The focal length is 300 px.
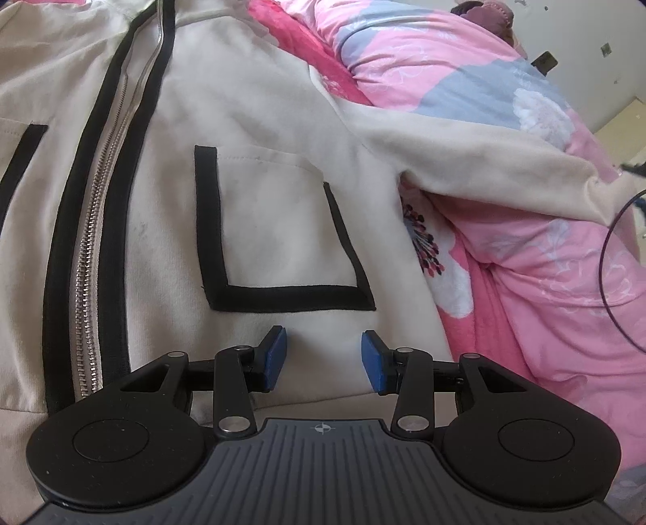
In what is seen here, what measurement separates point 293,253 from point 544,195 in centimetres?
29.1

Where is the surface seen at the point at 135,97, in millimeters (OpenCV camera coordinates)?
(-144, -129, 171)

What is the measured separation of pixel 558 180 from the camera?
257 millimetres

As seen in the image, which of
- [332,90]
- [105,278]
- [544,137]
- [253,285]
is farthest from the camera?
[332,90]

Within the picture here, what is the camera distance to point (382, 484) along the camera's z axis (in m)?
0.045

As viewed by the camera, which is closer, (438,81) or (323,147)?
(323,147)

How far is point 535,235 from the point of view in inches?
11.47

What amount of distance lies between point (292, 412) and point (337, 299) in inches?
2.74

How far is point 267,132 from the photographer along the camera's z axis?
223 millimetres

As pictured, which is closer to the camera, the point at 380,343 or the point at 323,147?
the point at 380,343

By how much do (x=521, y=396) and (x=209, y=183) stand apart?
0.181 meters

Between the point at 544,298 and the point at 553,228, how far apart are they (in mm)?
85

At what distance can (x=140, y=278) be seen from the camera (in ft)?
0.396

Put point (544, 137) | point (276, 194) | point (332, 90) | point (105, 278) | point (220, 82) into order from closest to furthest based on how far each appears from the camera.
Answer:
point (105, 278) < point (276, 194) < point (220, 82) < point (544, 137) < point (332, 90)

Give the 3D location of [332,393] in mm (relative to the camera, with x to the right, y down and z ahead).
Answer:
(5, 66, 146)

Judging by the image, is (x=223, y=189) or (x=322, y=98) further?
(x=322, y=98)

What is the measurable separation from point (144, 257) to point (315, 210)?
112 mm

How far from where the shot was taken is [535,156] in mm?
256

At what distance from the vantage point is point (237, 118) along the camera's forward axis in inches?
8.36

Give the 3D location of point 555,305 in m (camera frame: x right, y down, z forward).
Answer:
(0.278, 0.047, 0.280)

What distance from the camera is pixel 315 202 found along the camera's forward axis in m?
0.201

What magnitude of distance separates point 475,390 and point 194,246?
138 millimetres

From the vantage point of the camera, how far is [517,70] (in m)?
0.342
